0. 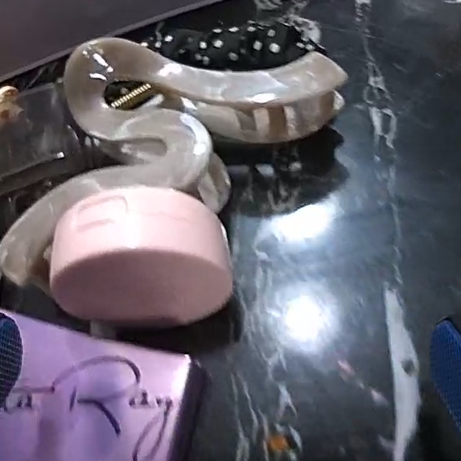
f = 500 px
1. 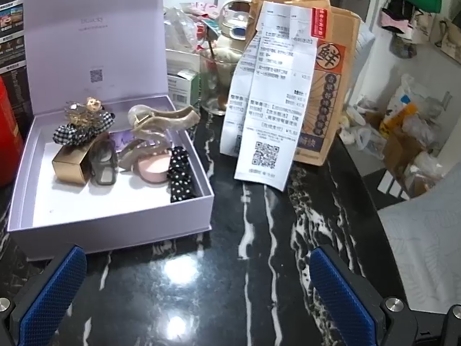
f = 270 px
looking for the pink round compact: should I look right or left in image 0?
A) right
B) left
B)
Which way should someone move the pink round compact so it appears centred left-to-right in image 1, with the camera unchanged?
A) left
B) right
B)
